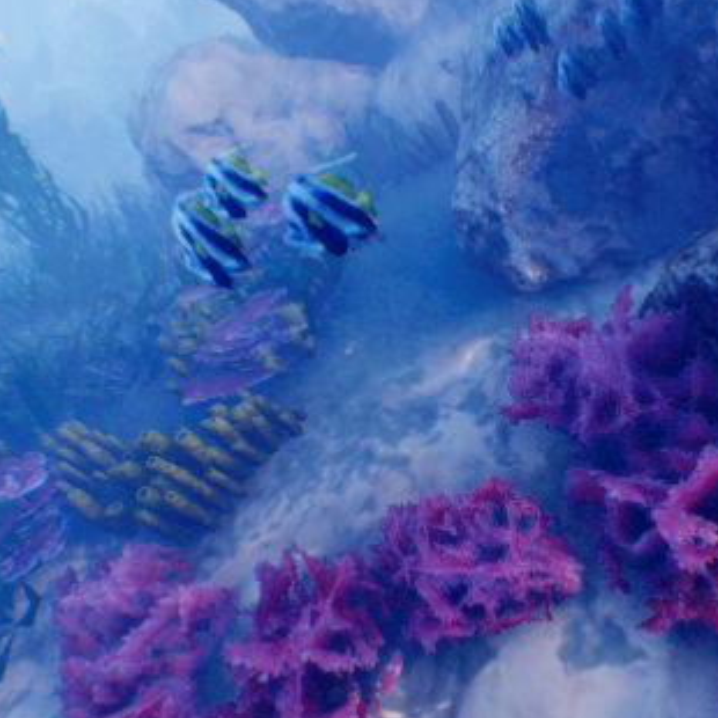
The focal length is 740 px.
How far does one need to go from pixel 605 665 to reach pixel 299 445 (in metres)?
3.72

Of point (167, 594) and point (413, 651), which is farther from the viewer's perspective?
point (167, 594)

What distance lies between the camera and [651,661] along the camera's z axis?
3.76 m

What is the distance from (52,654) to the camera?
6.65 m

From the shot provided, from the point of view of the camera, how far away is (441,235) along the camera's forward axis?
27.8ft

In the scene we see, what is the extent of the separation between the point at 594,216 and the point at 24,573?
6.14m

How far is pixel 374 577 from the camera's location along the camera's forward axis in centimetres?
512

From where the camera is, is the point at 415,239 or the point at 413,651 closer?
the point at 413,651

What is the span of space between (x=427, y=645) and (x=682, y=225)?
15.3 ft

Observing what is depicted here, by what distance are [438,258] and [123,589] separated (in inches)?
175

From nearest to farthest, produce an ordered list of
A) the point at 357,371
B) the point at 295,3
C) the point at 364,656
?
the point at 364,656 → the point at 357,371 → the point at 295,3

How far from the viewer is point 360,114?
11229 millimetres

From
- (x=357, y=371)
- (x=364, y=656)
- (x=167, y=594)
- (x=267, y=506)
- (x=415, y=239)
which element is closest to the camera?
(x=364, y=656)

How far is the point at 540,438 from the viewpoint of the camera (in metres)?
5.25

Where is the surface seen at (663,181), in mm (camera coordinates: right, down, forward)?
(2850, -1632, 6664)

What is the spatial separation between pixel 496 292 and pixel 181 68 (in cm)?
717

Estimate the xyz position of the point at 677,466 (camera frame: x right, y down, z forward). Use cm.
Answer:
(195, 66, 422)

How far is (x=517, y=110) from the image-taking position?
766 centimetres

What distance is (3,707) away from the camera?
630 centimetres

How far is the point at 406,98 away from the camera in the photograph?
10.5 metres

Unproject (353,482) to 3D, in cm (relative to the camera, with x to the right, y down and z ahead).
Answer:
(0, 102, 603)

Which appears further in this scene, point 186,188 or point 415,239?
point 186,188

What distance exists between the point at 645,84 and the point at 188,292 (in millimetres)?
5432
